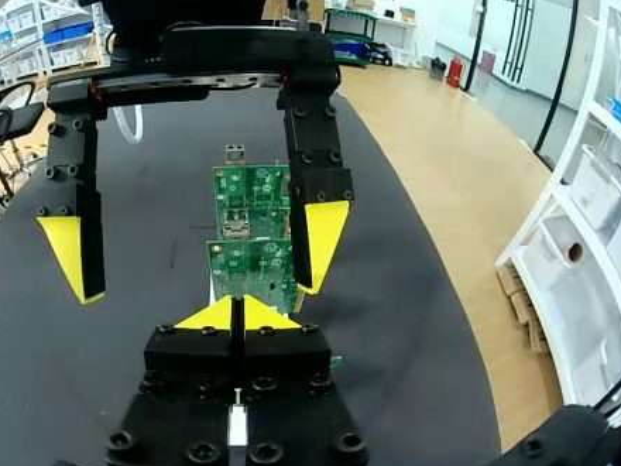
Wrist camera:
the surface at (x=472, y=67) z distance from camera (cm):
320.5
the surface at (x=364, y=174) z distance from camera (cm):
48.9
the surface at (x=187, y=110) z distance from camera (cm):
57.1
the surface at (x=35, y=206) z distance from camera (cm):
32.1
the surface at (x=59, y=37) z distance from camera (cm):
228.3
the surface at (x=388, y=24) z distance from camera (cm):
337.1
